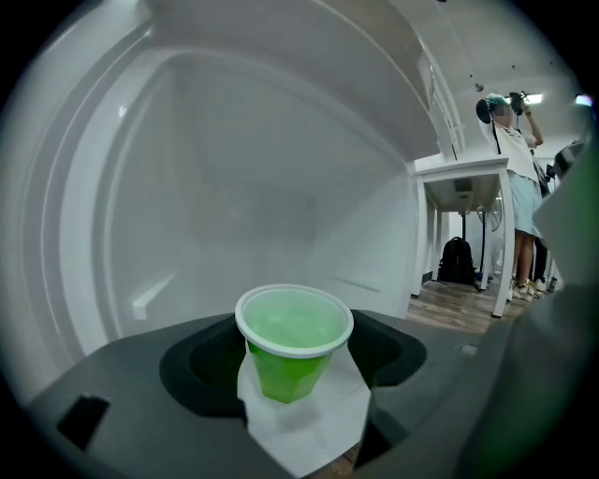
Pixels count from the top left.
[request] When you look at this picture and think about how far things are from the camera, which would you say is nearer, the point at (244, 329) or the point at (412, 132)? Format: JSON
[reply] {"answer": "point at (244, 329)"}
[request] Along the optical axis, what's the offset from the point at (200, 205) to the point at (248, 261), in cm? Format: JSON
[reply] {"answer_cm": 3.8}
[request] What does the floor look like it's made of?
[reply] Wood or wood-look planks.
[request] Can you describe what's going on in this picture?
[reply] A wide, round-edged view shows a green cup with a pale rim close to a dark gripper, beside a large smooth white surface. To the right, a person in a light top and pale blue bottoms stands near a table with one arm raised. A black backpack sits on the floor under the table.
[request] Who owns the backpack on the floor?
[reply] The photo doesn't show who it belongs to, so I can't tell.
[request] Quick one: depth of the point at (234, 188), in cm? Format: JSON
[reply] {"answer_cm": 19.0}
[request] What is the direct line distance between the point at (234, 188) and the point at (412, 132), in cm? Format: JSON
[reply] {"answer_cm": 23.4}
